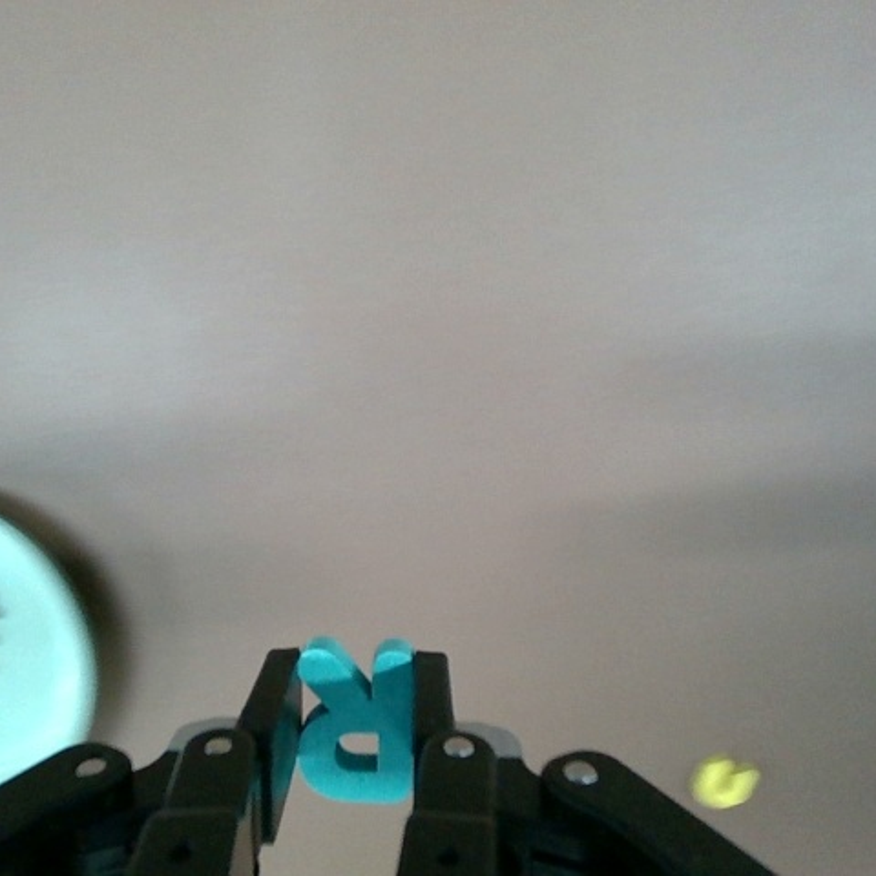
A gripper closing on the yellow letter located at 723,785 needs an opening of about 3.5 cm.
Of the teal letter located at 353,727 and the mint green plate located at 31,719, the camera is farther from the mint green plate.
